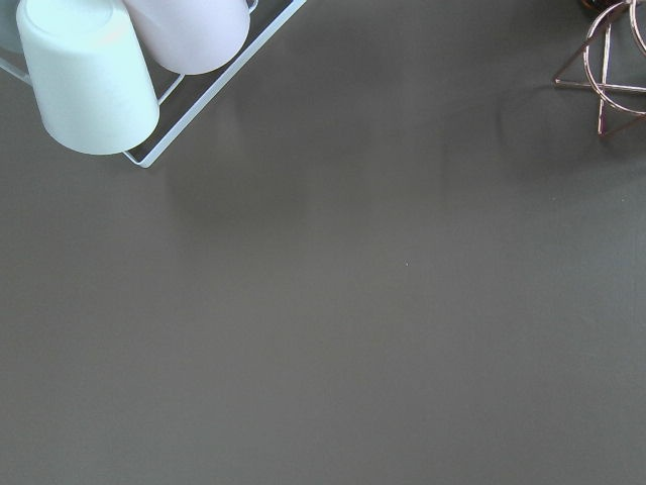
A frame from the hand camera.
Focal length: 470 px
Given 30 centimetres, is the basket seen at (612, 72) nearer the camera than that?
no
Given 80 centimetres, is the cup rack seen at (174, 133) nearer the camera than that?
yes
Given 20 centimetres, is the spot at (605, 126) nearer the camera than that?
no
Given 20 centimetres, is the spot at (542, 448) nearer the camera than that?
no
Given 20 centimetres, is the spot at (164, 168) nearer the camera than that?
no
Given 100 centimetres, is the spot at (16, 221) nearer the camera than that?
yes
